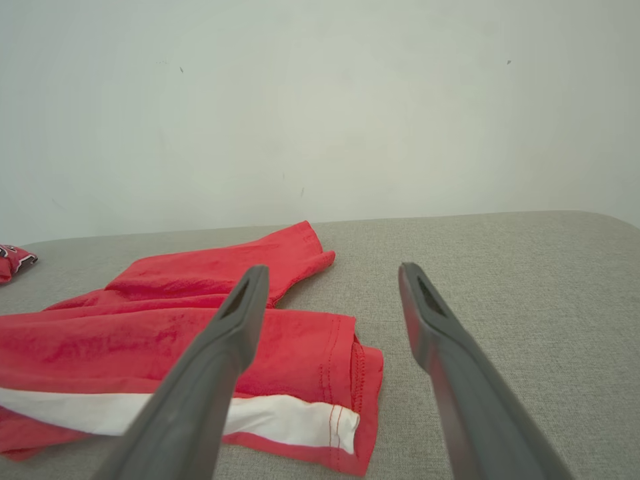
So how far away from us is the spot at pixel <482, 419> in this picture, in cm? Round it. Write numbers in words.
Six centimetres.

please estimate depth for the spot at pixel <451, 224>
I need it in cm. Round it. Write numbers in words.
Forty-four centimetres.

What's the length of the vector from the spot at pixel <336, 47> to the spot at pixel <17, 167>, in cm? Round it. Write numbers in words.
Seventy-seven centimetres.

